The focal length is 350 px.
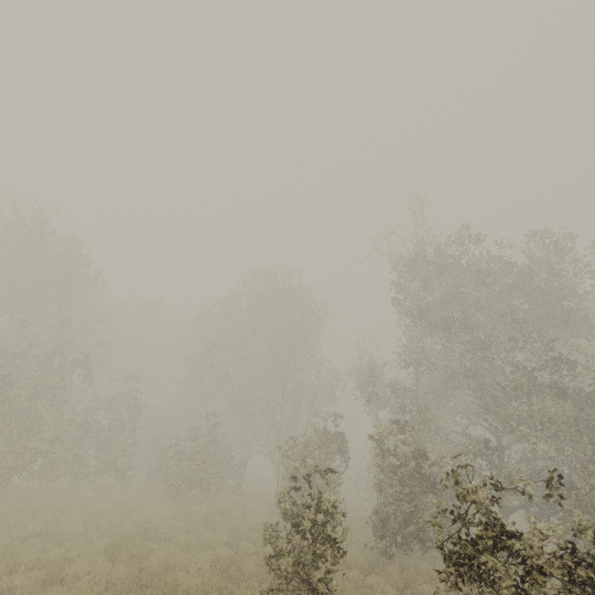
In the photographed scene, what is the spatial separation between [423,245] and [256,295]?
13.3 meters

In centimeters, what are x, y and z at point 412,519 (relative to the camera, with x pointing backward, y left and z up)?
(-1210, -388, -746)

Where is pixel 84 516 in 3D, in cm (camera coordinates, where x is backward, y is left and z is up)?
(-1297, 767, -786)

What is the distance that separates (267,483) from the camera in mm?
29348

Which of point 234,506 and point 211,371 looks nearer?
point 234,506

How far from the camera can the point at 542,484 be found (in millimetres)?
17650

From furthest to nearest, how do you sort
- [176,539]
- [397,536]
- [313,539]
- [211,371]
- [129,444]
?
[211,371] → [129,444] → [176,539] → [397,536] → [313,539]

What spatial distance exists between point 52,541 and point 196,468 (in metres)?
8.53

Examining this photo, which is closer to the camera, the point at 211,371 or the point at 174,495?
the point at 174,495

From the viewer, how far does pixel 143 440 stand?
2775 centimetres

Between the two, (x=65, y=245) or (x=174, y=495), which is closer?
(x=174, y=495)

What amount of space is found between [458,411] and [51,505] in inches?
777

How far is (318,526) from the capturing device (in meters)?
7.19

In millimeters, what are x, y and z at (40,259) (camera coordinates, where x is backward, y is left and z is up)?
(-21444, 15648, 2323)

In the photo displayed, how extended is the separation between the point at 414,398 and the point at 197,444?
41.3 feet

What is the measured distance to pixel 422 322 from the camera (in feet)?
49.2

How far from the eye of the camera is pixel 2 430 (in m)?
15.3

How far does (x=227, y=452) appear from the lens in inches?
935

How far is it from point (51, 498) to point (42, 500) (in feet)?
3.45

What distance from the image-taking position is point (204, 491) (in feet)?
71.2

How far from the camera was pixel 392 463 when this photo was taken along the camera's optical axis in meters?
12.5

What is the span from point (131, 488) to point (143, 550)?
10752 mm

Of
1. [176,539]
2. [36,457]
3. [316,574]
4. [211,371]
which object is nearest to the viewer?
[316,574]
